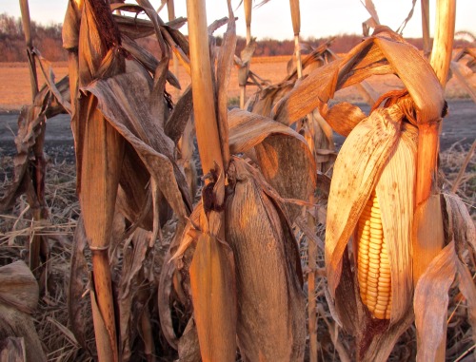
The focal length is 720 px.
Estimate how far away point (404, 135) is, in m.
0.655
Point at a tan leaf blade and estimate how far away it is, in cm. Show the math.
Location: (362, 68)
Endpoints: (276, 104), (430, 68)
Size in the image = √((430 - 276)² + (104 - 68)²) = 158 px
True size ≈ 15.0 cm
Depth = focal length · true size / size in the image = 720 · 15.0 / 158 = 68.4 cm
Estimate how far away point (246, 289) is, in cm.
67.7
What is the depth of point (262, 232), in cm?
66.6
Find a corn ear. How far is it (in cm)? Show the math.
Location: (383, 219)
Endpoints: (375, 111), (375, 316)
Size in the image = 316 - 111 = 205 px
True size ≈ 19.0 cm
Depth = focal length · true size / size in the image = 720 · 19.0 / 205 = 66.7 cm
